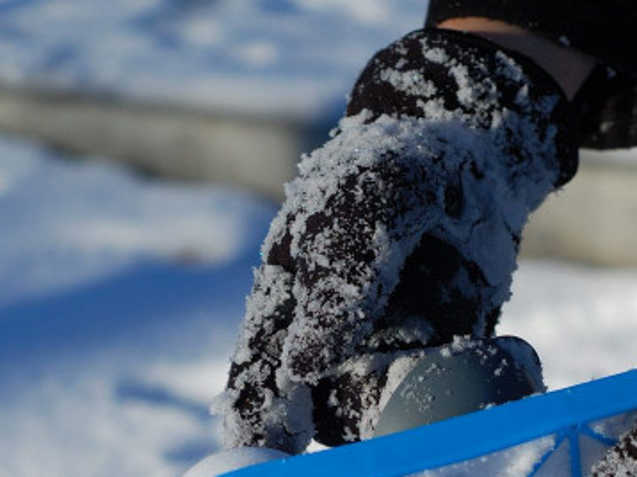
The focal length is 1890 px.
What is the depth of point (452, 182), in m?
0.78
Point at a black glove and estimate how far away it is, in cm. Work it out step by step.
Position in the image: (394, 237)
Edge pixels: (251, 444), (518, 56)
Size in pixels = sqrt((518 - 251)^2 + (444 - 56)^2) = 471 px
Real size: about 19.2 cm
Distance from the camera = focal length * real size / size in pixels = 1890 * 19.2 / 471 = 77.0 cm
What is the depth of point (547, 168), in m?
0.83
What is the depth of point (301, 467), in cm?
65.5
